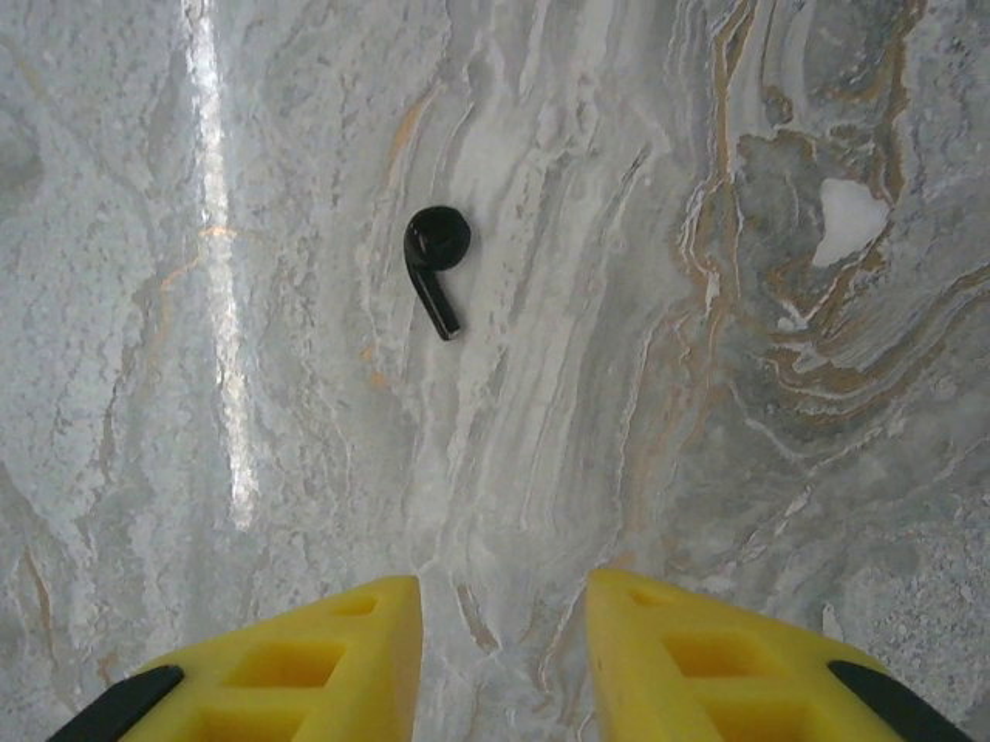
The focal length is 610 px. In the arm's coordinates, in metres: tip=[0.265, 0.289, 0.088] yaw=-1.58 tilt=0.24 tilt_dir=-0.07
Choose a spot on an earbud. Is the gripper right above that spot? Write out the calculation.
Earbud: pixel (438, 232)
Spot straight below the gripper: (497, 446)
Error right in the image ~ -0.014 m
Error up in the image ~ 0.058 m
Image right, in the arm's axes = (cos(yaw), sin(yaw)) = (cos(-1.58), sin(-1.58)) = (-0.009, -1.000)
Image up, in the arm's axes = (-sin(yaw), cos(yaw)) = (1.000, -0.009)
Move = error right * image right + error up * image up = -0.014 * (-0.009, -1.000) + 0.058 * (1.000, -0.009) = (0.058, 0.013) m
New position = tip + move = (0.265, 0.289) + (0.058, 0.013) = (0.323, 0.302) m
Length of the move = sqrt(0.058**2 + 0.013**2) = 0.059 m
Lined up (within 0.02 m)? 0.059 >= 0.02, so no
